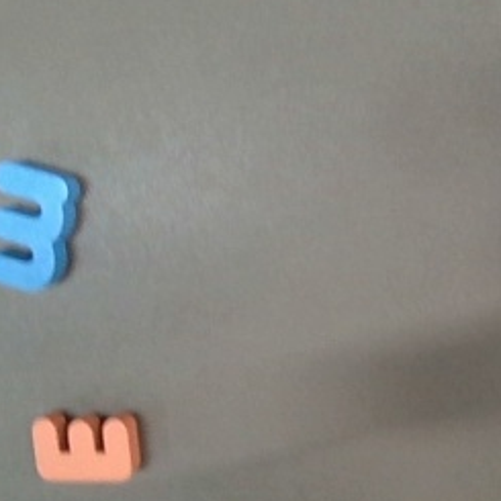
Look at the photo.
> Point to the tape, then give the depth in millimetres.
I don't see the tape anywhere in the frame.
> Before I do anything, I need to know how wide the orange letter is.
Somewhere near 22 millimeters.
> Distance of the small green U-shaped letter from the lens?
I don't see the small green U-shaped letter anywhere in the frame.
